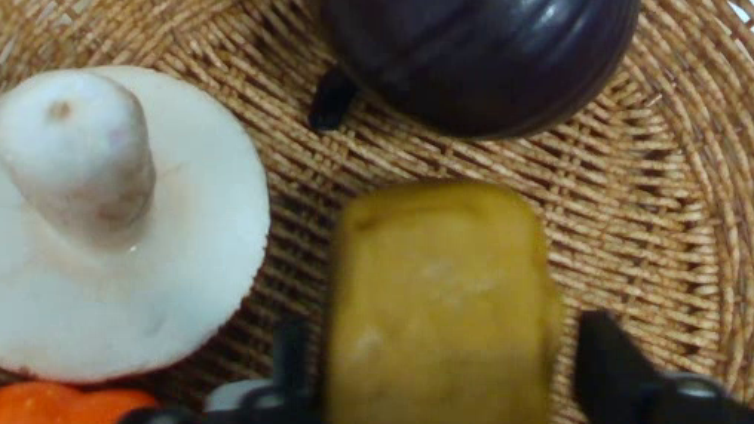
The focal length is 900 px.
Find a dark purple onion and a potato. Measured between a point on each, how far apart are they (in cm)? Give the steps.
Dark purple onion: at (475, 3), depth ~ 17.8 cm
Potato: at (438, 322), depth ~ 18.2 cm
Gap across the image ~ 6.4 cm
Depth gap = 18.2 - 17.8 = 0.4 cm
Total distance = sqrt(gap across the image**2 + depth gap**2) = sqrt(6.4**2 + 0.4**2) = 6.4 cm
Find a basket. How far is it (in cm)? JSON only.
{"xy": [690, 272], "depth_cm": 24.3}
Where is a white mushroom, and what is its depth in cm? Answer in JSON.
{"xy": [91, 227], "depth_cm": 18.0}
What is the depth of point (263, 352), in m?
0.234
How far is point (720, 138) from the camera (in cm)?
24.6
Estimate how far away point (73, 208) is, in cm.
16.8
